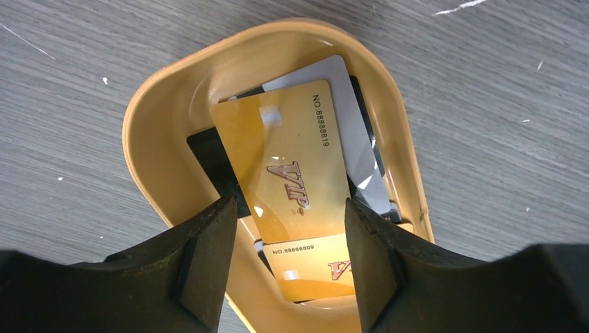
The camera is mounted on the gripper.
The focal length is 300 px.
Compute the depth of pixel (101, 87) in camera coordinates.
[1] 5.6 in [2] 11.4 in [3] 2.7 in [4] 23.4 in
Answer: [1]
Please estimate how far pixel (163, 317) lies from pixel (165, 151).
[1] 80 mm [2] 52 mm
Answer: [1]
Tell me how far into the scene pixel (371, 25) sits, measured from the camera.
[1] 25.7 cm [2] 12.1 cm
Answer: [2]
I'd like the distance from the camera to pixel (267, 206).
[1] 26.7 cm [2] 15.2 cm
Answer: [2]
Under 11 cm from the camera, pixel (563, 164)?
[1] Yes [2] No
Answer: [2]
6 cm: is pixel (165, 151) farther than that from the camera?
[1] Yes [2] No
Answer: [1]
